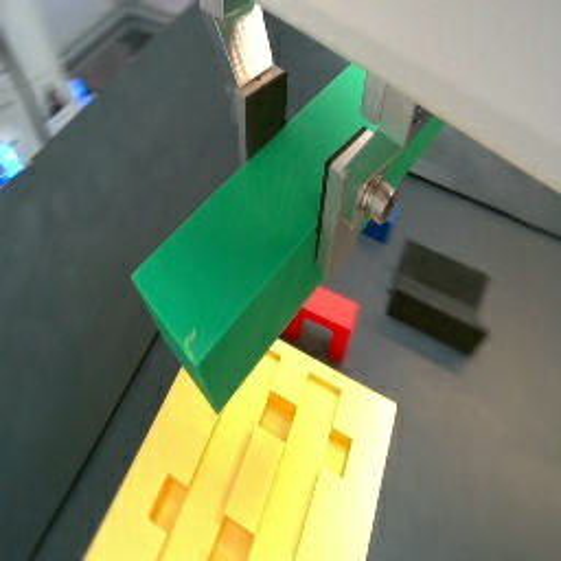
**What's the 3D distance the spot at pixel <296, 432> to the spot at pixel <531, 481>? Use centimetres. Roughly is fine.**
Somewhere around 28 cm.

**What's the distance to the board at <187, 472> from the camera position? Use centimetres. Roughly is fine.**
That's 34 cm.

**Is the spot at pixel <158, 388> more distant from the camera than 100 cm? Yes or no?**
No.

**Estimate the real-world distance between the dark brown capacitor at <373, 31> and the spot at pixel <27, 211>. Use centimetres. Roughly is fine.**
The camera can't see the dark brown capacitor from here.

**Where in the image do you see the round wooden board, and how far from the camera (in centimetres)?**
This image doesn't seem to have a round wooden board in it.

